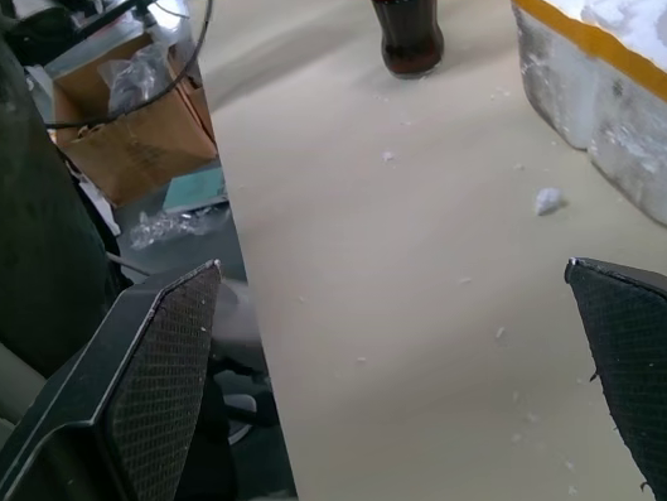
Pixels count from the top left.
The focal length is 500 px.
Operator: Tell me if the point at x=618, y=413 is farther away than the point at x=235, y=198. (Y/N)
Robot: N
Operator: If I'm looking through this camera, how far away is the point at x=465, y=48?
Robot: around 17.4 in
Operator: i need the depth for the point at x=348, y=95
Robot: around 17.6 in
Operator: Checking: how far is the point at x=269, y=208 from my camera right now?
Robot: around 15.3 in
